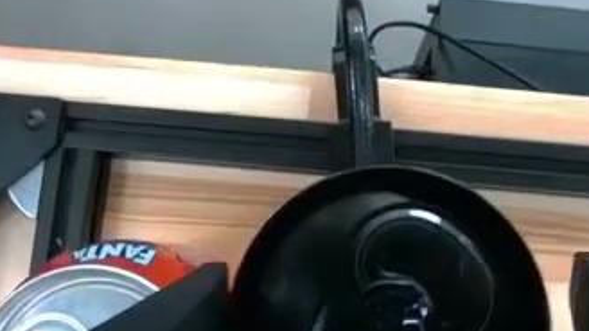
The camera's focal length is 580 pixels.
From the end effector fingertips to the red Fanta can near x=121, y=259 it is 6.6 centimeters.
